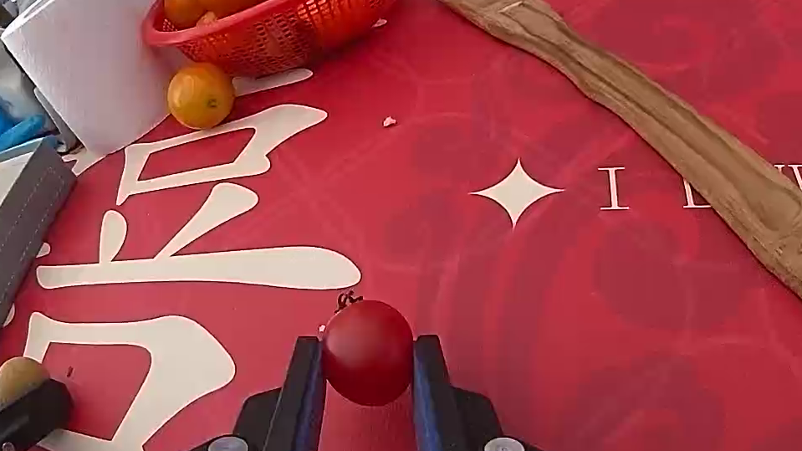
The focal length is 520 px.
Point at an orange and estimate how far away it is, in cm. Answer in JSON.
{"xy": [197, 90], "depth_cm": 23.4}
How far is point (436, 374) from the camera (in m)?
0.10
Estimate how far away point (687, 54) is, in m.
0.18
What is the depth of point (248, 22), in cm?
20.9
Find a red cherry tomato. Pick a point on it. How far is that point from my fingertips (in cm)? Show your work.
Where the fingertips would meet: at (372, 361), depth ≈ 12.9 cm
Red cherry tomato: at (365, 340), depth ≈ 11.5 cm
Ahead = object depth − fingertip depth = 11.5 − 12.9 = -1.4 cm
Right of the fingertips ≈ -0.2 cm
Down from the fingertips ≈ -0.9 cm
Total distance = √(ahead² + right² + down²) = √((-1.4)² + (-0.2)² + (-0.9)²) = 1.7 cm
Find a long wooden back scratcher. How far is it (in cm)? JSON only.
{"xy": [779, 222], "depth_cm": 11.2}
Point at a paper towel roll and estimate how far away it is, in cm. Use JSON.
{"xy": [77, 41], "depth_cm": 23.3}
